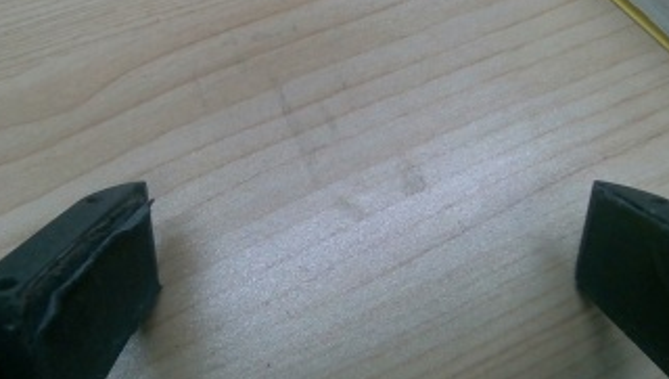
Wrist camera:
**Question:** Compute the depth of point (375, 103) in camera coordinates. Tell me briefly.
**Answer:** Depth: 11.6 cm.

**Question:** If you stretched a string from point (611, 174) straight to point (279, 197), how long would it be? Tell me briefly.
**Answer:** Looks like 8.0 cm.

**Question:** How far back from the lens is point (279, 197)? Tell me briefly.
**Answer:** Estimated at 10.7 cm.

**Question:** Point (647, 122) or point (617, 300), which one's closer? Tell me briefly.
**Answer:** Point (617, 300), by the look of it.

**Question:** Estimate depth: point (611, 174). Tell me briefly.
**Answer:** Maybe 11.1 cm.

